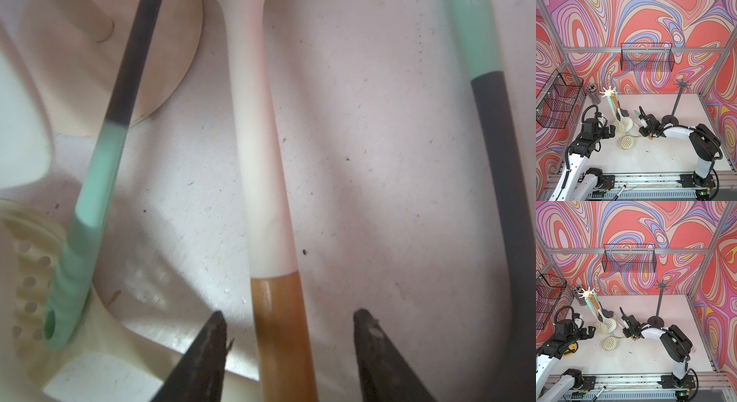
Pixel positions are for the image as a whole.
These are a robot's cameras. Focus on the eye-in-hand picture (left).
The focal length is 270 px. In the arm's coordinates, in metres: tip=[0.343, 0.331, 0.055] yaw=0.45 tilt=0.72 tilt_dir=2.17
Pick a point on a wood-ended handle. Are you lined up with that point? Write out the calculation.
Wood-ended handle: at (278, 349)
Spot straight below the gripper: (289, 326)
Gap right in the image ≈ -0.003 m
Gap up in the image ≈ -0.004 m
Image right, in the arm's axes = (cos(yaw), sin(yaw)) = (cos(0.45), sin(0.45)) = (0.900, 0.435)
Image up, in the arm's axes = (-sin(yaw), cos(yaw)) = (-0.435, 0.900)
Move = gap right × image right + gap up × image up = -0.003 × (0.900, 0.435) + (-0.004) × (-0.435, 0.900) = (-0.001, -0.005) m
Target = tip + move = (0.343, 0.331) + (-0.001, -0.005) = (0.342, 0.326) m
Length of the move = √((-0.001)² + (-0.005)²) = 0.005 m
Lined up (within 0.02 m)? 0.005 < 0.02, so yes
